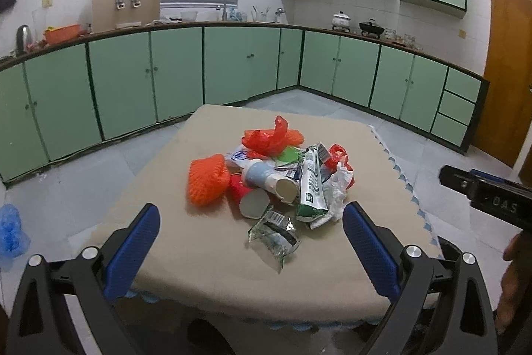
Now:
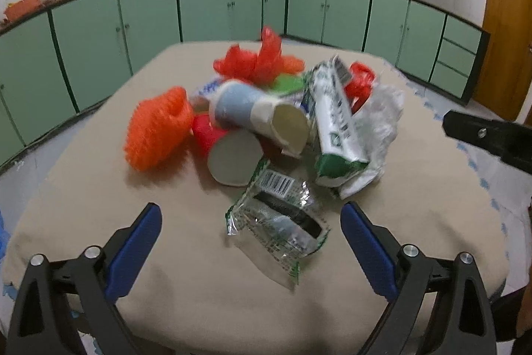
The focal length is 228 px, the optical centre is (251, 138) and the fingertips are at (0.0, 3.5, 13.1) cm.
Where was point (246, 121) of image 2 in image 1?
[262, 185]
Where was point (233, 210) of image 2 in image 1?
[252, 230]
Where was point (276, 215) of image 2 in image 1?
[274, 232]
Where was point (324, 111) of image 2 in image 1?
[306, 180]
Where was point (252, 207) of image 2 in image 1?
[262, 228]
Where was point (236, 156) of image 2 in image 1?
[255, 202]
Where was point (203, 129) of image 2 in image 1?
[237, 185]
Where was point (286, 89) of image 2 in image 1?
[288, 160]
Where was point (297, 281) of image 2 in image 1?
[282, 267]
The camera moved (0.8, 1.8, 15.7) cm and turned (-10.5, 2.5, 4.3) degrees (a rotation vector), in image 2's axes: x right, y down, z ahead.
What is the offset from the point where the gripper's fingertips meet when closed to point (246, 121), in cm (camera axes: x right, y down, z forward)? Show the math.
In image 1: (262, 185)
Lens distortion: small
With the camera's turn undone = (262, 185) rotated by (10.5, -2.5, -4.3) degrees = (254, 142)
Disparity in y = 142 − 121 = 21 px
Pixels from centre = 142 − 138 = 4 px
Depth = (focal length × move down − pixels from centre × move ahead) ÷ disparity = (228 × 1.8 − 4 × 15.7) ÷ 21 = (410.4 − 62.8) ÷ 21 = 347.6 ÷ 21 = 16.6 cm
Right of the camera = (x − centre x) × depth ÷ focal length = (246 − 251) × 16.6 ÷ 228 = -0.4 cm
Down from the camera = (y − centre y) × depth ÷ focal length = (121 − 138) × 16.6 ÷ 228 = -1.2 cm
From the fingertips = (right, down, depth) − fingertips = (-0.4, -1.2, 16.6) − (0.0, 3.5, 13.1) = (-0.4, -4.7, 3.5) cm
Between the fingers? no
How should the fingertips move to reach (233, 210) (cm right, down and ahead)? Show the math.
In image 1: (252, 230)
Lens distortion: too large to triangulate
Depth ≈ 15.8 cm
Right of the camera ≈ -1.3 cm
Down from the camera ≈ 5.2 cm
From the fingertips = (right, down, depth) − fingertips = (-1.3, 5.2, 15.8) − (0.0, 3.5, 13.1) = (-1.3, 1.7, 2.7) cm
Between the fingers? no
